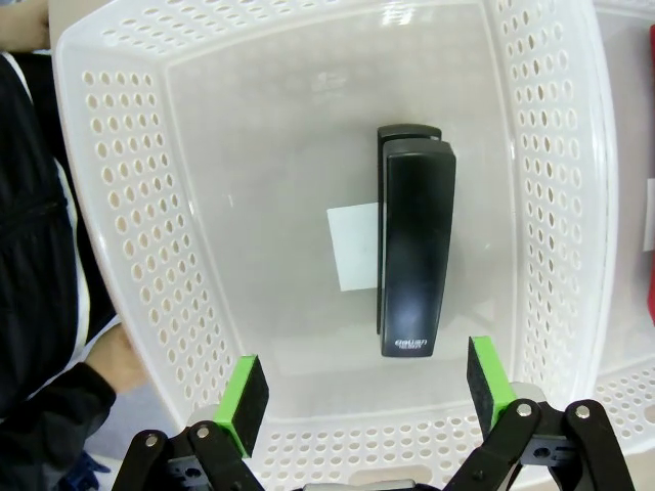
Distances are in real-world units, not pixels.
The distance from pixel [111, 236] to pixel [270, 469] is 18 centimeters.
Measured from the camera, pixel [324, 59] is 17 centimeters away.
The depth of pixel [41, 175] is 25 centimeters.
